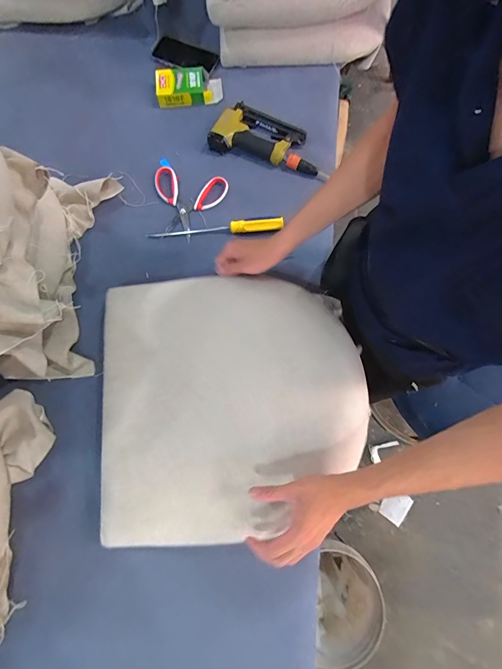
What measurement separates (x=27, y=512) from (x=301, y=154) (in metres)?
0.91

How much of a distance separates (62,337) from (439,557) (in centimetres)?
153.9

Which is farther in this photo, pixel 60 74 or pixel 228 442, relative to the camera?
pixel 60 74

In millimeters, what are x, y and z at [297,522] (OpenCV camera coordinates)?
(61, 244, 421)

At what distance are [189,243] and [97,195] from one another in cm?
23.0

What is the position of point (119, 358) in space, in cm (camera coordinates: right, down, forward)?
(-23.2, 4.1, 57.0)

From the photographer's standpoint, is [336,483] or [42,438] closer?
[336,483]

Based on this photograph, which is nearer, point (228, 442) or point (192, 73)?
point (228, 442)

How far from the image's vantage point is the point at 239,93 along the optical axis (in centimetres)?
77.2

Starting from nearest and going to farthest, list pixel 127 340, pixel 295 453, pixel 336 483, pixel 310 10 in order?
pixel 336 483
pixel 295 453
pixel 127 340
pixel 310 10

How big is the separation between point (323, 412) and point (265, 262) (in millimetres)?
266

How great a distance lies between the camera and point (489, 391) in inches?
30.25

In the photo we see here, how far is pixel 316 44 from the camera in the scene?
766mm

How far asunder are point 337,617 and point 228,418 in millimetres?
974

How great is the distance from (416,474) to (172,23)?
3.688ft

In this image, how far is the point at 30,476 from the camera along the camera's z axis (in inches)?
22.75

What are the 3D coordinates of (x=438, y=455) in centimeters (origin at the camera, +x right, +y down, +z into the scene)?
(21.5, 13.9, 37.1)

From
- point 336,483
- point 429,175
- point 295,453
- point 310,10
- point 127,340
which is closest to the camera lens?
point 429,175

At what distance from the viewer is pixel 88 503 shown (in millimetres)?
584

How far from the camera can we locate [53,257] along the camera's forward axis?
65.8cm

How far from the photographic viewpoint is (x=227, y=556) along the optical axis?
1.909ft

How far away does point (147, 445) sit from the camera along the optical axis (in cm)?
52.1

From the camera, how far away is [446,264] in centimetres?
28.2
